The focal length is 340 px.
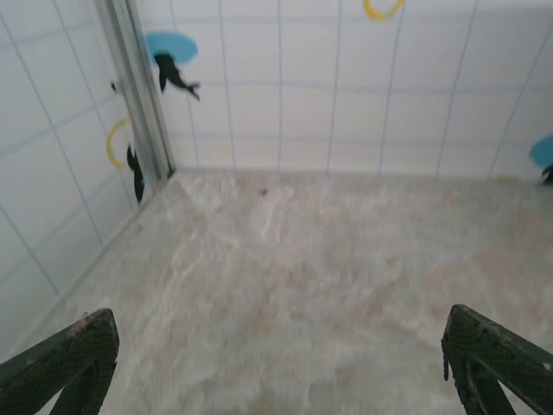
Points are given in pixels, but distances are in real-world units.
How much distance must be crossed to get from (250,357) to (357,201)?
0.234 metres

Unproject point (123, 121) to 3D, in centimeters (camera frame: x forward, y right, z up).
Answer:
(46.6, -21.1, 12.1)

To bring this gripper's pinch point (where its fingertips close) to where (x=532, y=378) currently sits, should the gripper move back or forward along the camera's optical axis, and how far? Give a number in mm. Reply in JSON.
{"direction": "back", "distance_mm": 32}

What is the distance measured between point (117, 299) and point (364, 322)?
22.1 centimetres

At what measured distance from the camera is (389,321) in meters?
0.275

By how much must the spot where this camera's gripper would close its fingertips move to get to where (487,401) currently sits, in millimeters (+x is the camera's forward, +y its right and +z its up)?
(-17, 49, -12)

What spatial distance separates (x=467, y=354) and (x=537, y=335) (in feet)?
0.782

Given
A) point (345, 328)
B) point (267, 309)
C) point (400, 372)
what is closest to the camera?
point (400, 372)

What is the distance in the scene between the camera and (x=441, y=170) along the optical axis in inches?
18.77

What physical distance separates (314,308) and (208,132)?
32.4 centimetres

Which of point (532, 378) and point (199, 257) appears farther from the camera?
point (199, 257)

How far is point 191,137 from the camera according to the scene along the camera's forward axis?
0.519m

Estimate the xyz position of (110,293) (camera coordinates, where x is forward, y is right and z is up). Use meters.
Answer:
(0.318, -0.156, -0.080)

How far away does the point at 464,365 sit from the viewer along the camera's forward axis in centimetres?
8.6

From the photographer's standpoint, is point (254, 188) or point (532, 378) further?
point (254, 188)

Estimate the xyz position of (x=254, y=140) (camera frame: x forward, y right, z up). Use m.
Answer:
(0.503, -0.031, 0.102)

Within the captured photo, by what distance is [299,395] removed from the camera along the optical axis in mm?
231

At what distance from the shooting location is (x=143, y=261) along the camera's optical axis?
35.1 cm

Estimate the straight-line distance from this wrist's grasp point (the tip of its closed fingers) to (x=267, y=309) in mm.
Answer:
205

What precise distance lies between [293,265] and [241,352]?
10.1cm

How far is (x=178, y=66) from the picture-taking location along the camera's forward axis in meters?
0.461

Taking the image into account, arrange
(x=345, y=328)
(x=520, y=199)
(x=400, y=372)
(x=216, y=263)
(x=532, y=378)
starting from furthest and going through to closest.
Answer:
(x=520, y=199) > (x=216, y=263) > (x=345, y=328) > (x=400, y=372) > (x=532, y=378)

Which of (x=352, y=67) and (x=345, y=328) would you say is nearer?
(x=345, y=328)

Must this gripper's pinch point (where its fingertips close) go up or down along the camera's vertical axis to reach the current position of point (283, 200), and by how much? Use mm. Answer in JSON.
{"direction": "up", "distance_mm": 44}

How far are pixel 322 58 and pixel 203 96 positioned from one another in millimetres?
173

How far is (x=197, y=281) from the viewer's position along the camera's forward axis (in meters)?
0.324

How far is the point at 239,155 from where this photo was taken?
0.521 metres
